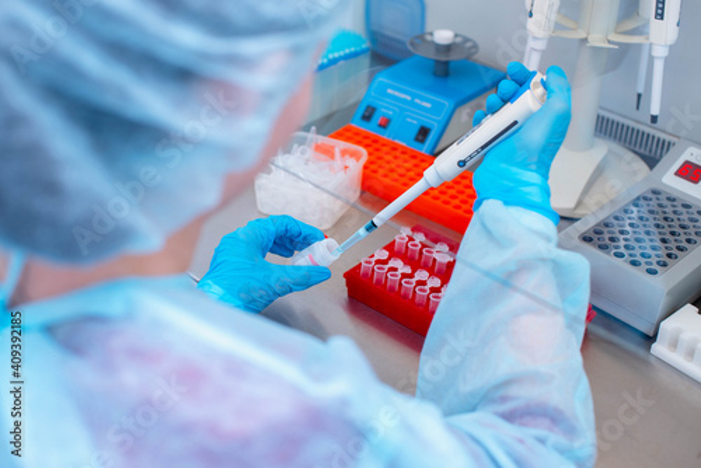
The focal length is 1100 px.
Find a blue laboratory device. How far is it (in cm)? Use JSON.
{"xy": [426, 100], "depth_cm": 127.8}
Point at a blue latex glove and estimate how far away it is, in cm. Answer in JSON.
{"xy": [525, 146], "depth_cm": 96.7}
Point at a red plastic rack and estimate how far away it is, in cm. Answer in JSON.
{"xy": [394, 299], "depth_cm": 100.1}
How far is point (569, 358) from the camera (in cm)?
81.4
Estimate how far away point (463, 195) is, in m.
1.13
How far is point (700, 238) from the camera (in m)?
1.06
